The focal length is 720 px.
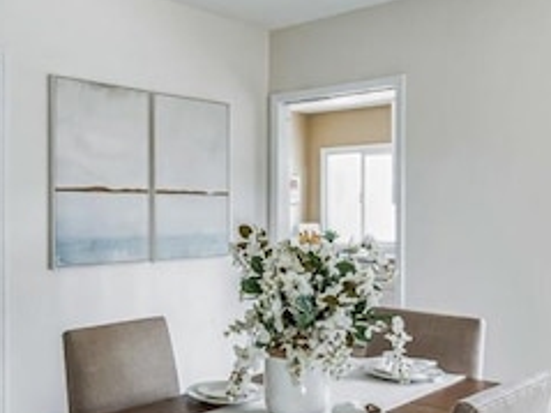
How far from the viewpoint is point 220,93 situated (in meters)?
4.26

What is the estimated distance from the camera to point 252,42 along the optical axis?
177 inches

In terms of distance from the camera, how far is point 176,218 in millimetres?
3948

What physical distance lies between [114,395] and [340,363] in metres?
0.79

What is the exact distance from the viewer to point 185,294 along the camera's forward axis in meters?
4.01

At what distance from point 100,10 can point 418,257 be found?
2.09m

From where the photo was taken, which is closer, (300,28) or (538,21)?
(538,21)

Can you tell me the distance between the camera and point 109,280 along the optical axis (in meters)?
3.57

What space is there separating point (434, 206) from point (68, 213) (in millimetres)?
1900

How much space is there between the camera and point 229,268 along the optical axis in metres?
4.32

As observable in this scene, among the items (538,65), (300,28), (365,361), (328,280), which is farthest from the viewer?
(300,28)

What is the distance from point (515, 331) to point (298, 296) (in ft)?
6.80

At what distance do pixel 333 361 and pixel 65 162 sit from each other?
1.93m

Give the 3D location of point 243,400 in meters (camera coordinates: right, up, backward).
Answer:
(-0.11, -0.61, -2.23)

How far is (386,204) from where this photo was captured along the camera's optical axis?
7.84m

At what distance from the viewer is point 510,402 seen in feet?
5.13

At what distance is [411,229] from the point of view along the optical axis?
399 cm

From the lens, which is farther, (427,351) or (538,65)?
(538,65)

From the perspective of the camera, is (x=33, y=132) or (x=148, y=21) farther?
(x=148, y=21)

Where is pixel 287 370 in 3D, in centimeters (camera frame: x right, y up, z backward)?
(2, -46, -202)

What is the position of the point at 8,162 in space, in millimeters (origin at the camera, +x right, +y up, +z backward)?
(-1207, 196, -3092)

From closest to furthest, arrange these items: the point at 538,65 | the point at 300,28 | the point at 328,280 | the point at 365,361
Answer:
1. the point at 328,280
2. the point at 365,361
3. the point at 538,65
4. the point at 300,28

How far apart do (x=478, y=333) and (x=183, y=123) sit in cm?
198
